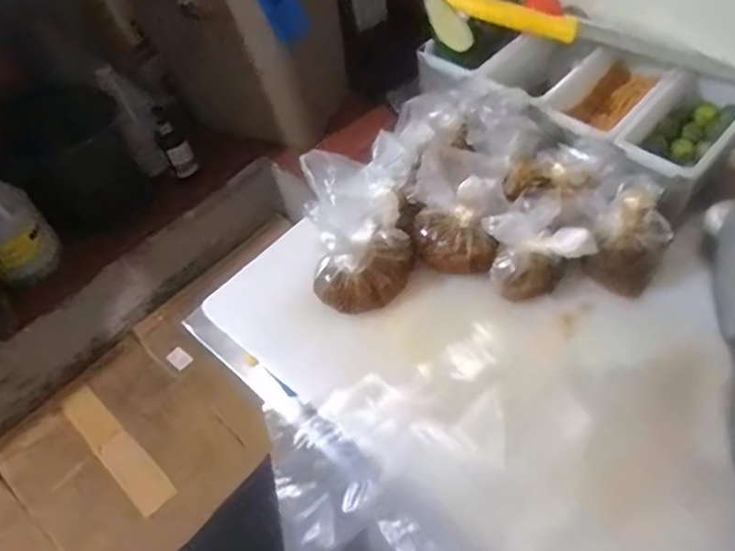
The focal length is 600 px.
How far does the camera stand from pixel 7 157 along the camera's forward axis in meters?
1.314

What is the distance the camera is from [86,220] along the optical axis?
1.504m

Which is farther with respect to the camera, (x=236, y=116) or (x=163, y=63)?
(x=236, y=116)

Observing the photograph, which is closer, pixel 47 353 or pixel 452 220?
pixel 452 220

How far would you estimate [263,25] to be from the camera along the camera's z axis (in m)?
1.381

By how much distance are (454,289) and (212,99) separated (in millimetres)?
1120

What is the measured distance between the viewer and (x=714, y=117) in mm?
546

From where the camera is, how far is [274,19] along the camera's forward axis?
1.398 metres

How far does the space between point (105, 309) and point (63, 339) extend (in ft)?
0.355

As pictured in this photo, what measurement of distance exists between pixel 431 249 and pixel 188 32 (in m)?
1.079

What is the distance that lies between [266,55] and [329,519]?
125.9 cm

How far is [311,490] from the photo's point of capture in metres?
0.433

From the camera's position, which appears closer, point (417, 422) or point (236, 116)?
point (417, 422)

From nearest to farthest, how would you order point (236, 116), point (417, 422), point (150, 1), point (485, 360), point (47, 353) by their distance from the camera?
1. point (485, 360)
2. point (417, 422)
3. point (150, 1)
4. point (47, 353)
5. point (236, 116)

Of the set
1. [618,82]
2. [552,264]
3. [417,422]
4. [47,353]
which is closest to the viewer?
[417,422]

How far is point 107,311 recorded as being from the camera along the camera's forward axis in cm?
143.3

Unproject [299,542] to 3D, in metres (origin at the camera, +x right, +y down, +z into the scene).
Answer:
(-0.046, 0.182, 0.412)

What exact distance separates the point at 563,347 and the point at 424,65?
1.084 feet

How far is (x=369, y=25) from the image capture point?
174.1cm

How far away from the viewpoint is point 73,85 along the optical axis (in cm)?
132.0

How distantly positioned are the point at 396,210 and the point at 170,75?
109.6 centimetres

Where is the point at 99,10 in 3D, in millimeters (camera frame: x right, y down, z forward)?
(-527, -523, 1221)

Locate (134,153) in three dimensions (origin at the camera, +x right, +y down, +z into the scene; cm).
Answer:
(-54.5, -28.5, 144.7)
